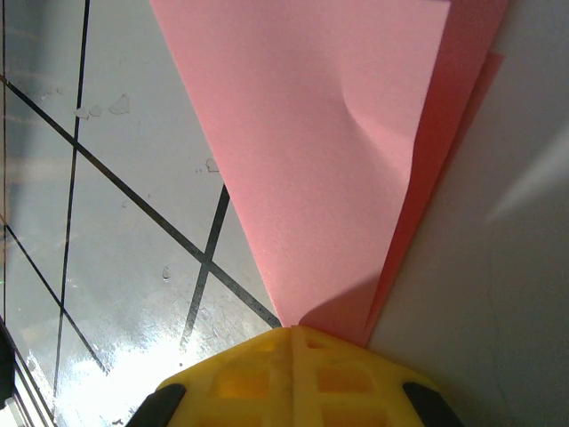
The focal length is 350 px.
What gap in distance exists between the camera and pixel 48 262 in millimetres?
206

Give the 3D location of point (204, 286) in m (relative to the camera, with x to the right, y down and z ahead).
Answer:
(-0.027, 0.023, 0.117)

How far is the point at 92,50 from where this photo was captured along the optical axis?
0.142 meters

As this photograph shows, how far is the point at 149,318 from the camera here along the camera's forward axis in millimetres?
142

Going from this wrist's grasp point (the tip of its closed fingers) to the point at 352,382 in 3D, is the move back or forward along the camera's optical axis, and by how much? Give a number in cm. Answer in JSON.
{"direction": "back", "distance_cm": 2.2}

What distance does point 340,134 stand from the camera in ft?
0.242

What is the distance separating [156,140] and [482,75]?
101 mm

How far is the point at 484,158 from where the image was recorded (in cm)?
6.2

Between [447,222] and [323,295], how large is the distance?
3.3 cm

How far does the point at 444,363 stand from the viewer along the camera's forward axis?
0.234 ft

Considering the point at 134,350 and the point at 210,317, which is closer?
the point at 210,317

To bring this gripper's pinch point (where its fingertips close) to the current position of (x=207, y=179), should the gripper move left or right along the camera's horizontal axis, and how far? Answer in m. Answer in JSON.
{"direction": "left", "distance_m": 0.026}

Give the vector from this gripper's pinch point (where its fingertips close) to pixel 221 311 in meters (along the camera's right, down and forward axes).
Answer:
(-0.022, -0.004, 0.020)

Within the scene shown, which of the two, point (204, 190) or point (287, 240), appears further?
point (204, 190)

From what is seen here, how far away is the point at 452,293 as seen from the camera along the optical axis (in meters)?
0.069

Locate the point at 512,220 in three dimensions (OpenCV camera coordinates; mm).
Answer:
(40, 1, 61)

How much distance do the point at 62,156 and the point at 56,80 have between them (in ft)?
0.117

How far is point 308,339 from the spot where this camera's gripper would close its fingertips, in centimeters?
1.3

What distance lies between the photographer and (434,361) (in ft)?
0.238

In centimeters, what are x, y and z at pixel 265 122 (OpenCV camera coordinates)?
(-0.5, -2.3, 8.6)

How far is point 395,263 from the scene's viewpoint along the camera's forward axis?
73 millimetres

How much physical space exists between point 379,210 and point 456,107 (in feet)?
0.077

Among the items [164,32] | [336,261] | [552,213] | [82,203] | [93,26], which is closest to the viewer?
[552,213]

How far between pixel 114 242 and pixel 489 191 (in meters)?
0.143

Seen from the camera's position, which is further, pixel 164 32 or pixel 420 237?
pixel 164 32

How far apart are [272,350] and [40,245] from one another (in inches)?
7.81

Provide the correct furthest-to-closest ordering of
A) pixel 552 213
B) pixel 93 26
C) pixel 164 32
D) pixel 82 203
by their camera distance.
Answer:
pixel 82 203 → pixel 93 26 → pixel 164 32 → pixel 552 213
